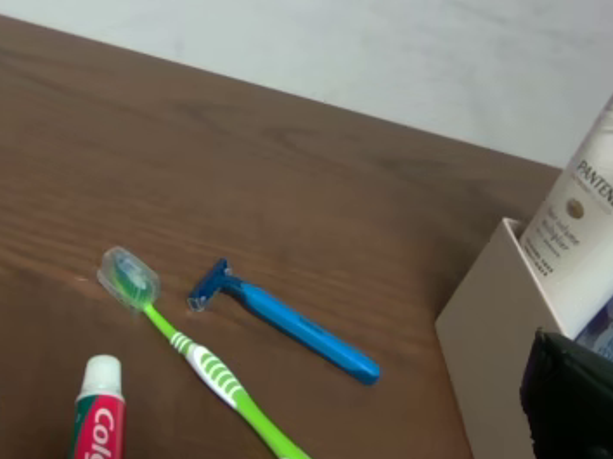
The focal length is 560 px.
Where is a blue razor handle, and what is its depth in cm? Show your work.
Position in the image: (262, 303)
Opposite edges: (227, 281), (376, 377)
Span in pixels = √((376 − 227)² + (377 − 281)²) = 177 px
Real span ≈ 9.9 cm
Distance from the camera = focal length × real span / span in pixels = 560 × 9.9 / 177 = 31.3 cm
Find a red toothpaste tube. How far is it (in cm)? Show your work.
Position in the image: (99, 402)
Opposite edges: (77, 415), (124, 421)
Span in pixels = √((124 − 77)² + (421 − 415)²) = 47 px
Real span ≈ 1.9 cm
Distance from the camera = focal length × real span / span in pixels = 560 × 1.9 / 47 = 22.6 cm
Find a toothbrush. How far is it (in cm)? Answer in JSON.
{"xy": [127, 277], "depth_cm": 31.5}
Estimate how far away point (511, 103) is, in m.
0.62
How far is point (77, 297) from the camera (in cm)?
31.2
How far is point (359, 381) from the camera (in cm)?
31.6
